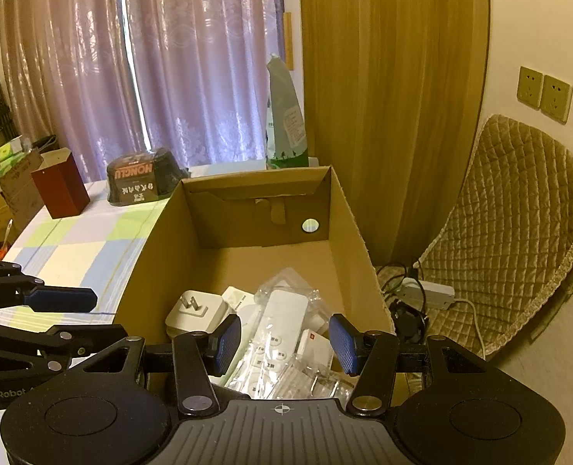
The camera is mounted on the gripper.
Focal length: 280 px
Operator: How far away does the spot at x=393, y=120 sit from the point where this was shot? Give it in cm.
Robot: 66.4 cm.
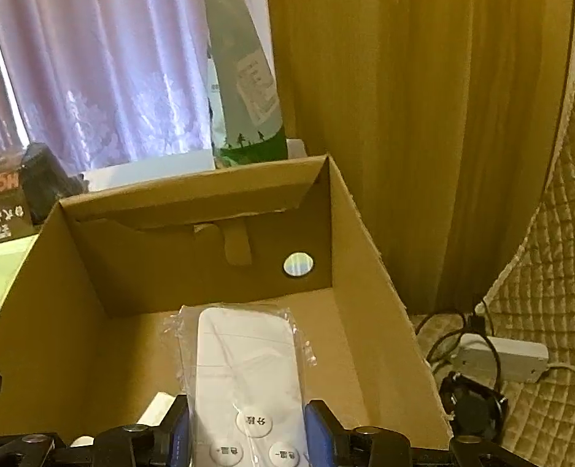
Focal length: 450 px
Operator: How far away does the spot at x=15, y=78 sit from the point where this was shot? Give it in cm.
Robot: 129.2 cm.
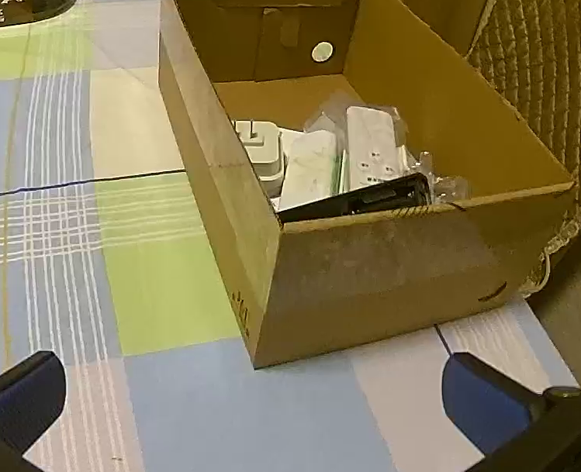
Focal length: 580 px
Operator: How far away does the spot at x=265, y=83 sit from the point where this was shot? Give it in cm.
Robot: 59.6 cm.
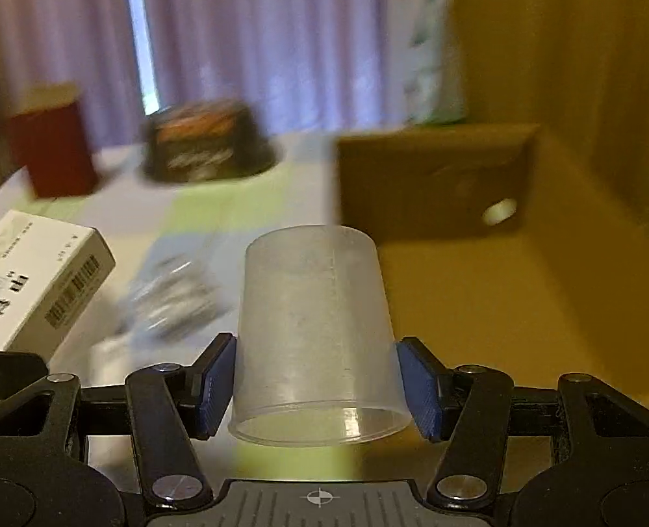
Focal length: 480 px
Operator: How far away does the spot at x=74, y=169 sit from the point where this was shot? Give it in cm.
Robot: 62.1 cm.
